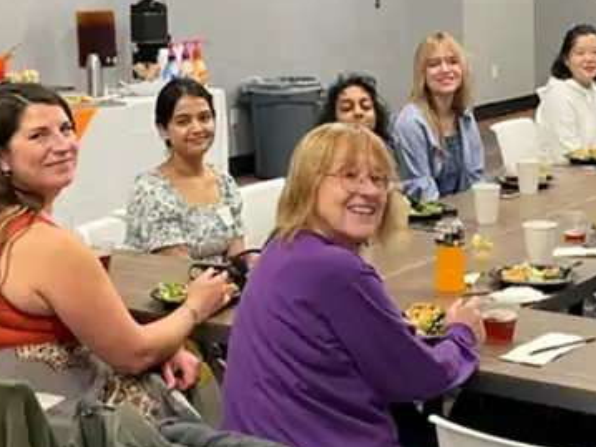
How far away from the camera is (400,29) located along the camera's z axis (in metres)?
11.0

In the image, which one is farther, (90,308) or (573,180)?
(573,180)

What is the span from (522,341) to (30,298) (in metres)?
0.88

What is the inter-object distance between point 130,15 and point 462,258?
17.9 feet

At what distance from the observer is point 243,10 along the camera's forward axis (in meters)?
9.24

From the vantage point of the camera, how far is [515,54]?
12.9 meters

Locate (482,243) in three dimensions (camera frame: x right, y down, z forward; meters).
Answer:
(0.44, 0.05, 3.45)

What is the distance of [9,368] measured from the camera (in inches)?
103

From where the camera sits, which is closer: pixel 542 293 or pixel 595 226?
pixel 542 293

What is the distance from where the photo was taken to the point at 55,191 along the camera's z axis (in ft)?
9.08

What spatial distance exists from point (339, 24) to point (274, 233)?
25.8 feet

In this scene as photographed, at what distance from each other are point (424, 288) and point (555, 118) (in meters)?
2.82

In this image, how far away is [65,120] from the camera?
9.17 feet

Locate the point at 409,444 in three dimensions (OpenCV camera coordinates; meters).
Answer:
(0.23, 0.47, 3.08)

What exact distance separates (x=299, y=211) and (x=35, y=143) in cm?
56

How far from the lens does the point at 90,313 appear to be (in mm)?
2580

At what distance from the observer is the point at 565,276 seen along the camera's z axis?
3243 mm

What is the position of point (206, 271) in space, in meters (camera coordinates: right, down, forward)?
(-0.19, 0.10, 3.02)

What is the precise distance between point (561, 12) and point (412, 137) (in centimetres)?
856

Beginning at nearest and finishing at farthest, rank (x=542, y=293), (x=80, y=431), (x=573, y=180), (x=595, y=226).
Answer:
(x=80, y=431)
(x=542, y=293)
(x=595, y=226)
(x=573, y=180)

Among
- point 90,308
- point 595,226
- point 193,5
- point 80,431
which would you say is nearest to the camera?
point 80,431

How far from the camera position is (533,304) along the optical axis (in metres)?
3.10
